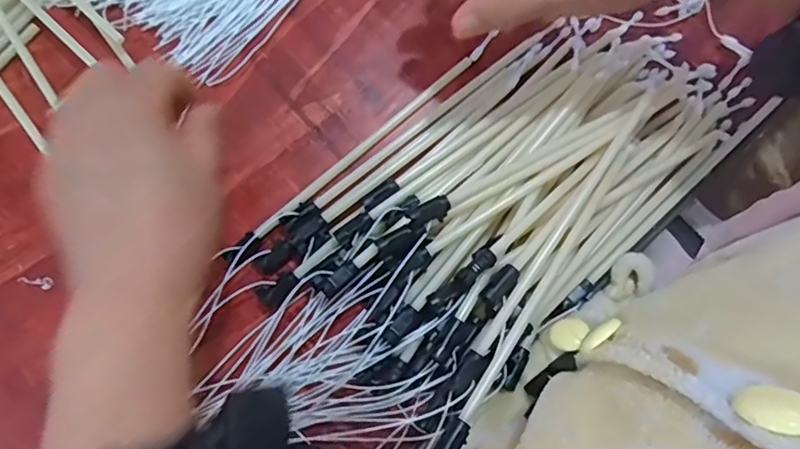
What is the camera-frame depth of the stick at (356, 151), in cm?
34.7
